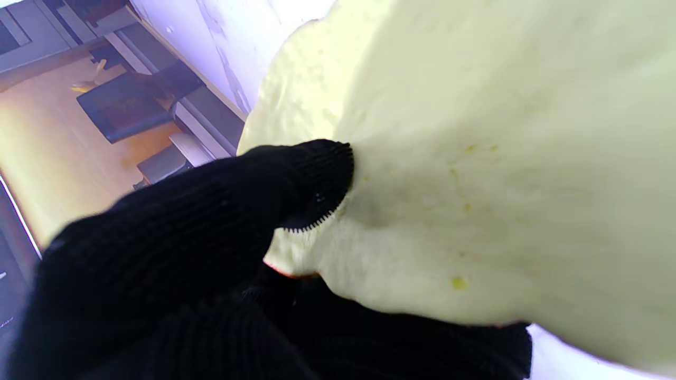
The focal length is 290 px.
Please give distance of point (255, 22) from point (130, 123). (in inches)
18.7 inches

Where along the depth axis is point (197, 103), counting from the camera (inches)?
27.6 inches

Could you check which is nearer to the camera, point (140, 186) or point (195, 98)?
point (140, 186)

